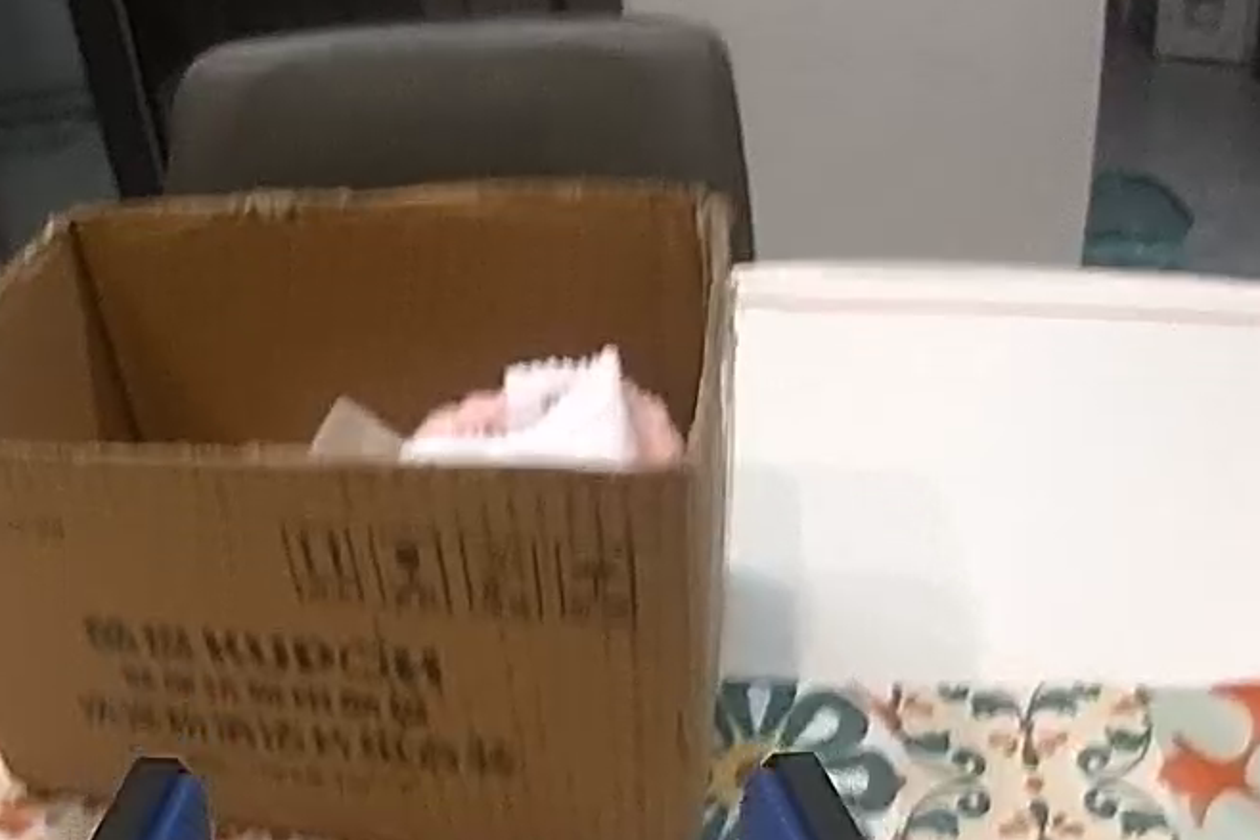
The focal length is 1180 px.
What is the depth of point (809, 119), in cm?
135.0
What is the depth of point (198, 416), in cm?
43.8
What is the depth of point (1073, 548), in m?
0.411
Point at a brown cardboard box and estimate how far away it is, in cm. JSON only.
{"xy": [470, 659], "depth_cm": 27.8}
